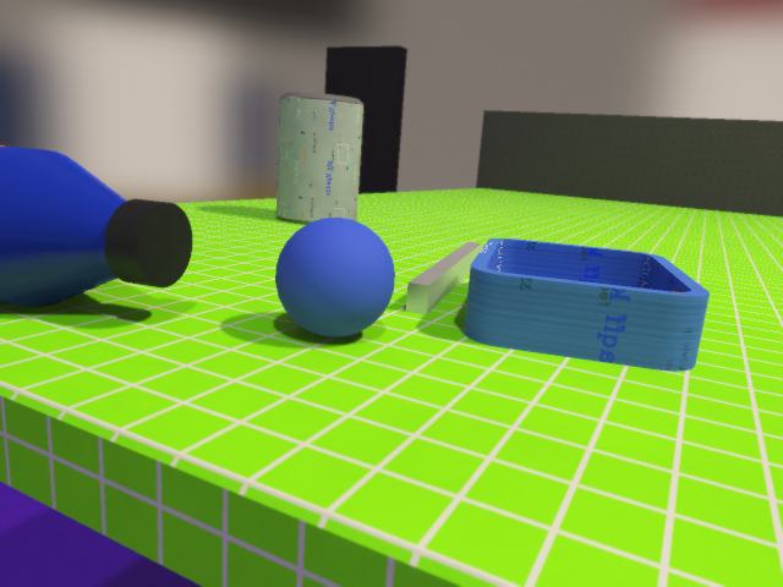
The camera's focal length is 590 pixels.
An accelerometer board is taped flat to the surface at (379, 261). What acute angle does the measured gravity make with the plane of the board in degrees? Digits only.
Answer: 26
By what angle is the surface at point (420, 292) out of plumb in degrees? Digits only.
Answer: 0
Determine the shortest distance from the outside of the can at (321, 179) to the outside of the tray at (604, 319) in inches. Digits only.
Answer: 9.2
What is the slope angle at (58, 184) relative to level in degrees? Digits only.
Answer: 37
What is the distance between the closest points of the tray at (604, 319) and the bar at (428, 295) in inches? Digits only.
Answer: 0.6
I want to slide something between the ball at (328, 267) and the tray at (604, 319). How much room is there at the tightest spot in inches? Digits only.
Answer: 1.2
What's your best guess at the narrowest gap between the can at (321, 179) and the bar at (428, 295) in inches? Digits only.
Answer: 6.4
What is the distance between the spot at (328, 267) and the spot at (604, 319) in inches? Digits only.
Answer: 3.8
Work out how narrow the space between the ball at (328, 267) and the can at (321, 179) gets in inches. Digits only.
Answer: 11.3
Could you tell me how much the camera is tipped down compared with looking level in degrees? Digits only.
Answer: 13
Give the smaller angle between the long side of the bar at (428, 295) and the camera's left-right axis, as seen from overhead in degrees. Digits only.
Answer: 73
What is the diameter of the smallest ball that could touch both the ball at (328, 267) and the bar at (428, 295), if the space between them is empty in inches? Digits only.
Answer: 1.1
